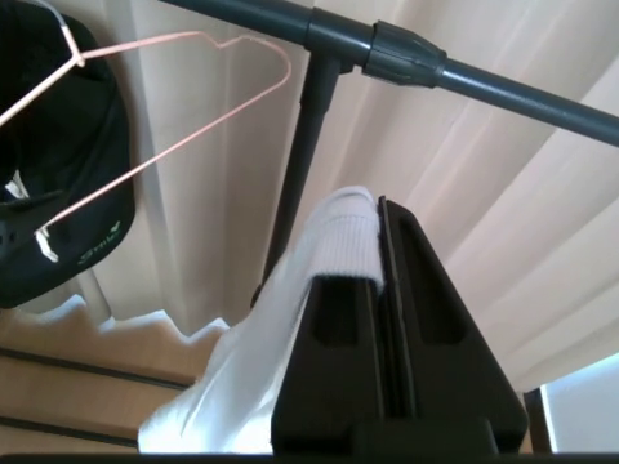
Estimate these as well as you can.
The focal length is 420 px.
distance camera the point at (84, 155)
About 21.7 inches from the camera.

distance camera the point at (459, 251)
About 33.2 inches from the camera.

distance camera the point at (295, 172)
About 14.5 inches from the camera.

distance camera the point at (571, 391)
About 47.1 inches from the camera.

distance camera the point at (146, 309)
About 50.8 inches from the camera.

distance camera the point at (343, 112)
About 25.5 inches from the camera.

